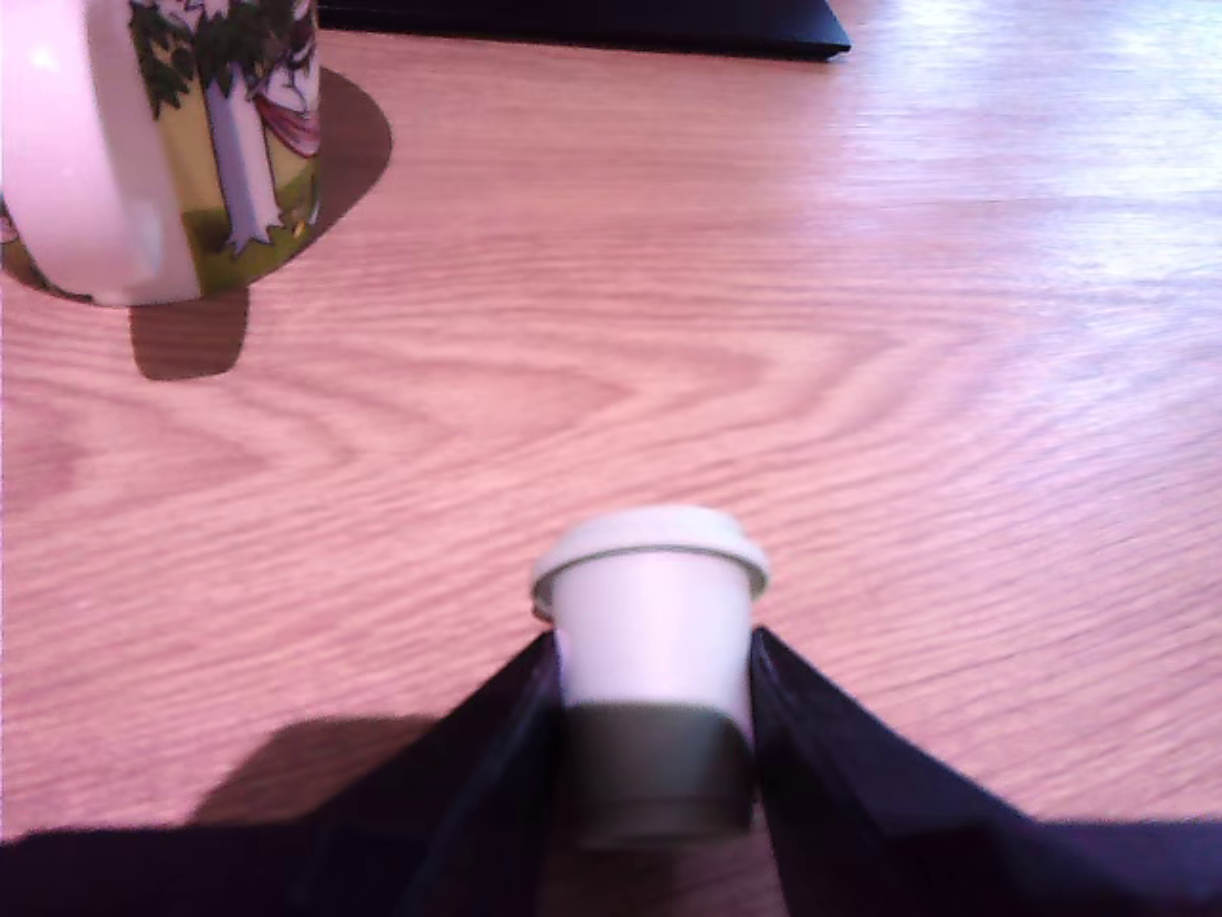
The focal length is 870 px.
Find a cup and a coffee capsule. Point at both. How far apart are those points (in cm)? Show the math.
Cup: at (172, 134), depth ≈ 14.9 cm
Coffee capsule: at (650, 629), depth ≈ 11.4 cm
Difference across the image ≈ 11.2 cm
Depth difference = 14.9 - 11.4 = 3.5 cm
Distance = √(difference across the image² + depth difference²) = √(11.2² + 3.5²) = 11.7 cm
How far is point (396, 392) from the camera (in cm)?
17.5
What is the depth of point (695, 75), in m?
0.279
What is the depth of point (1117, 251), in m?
0.250
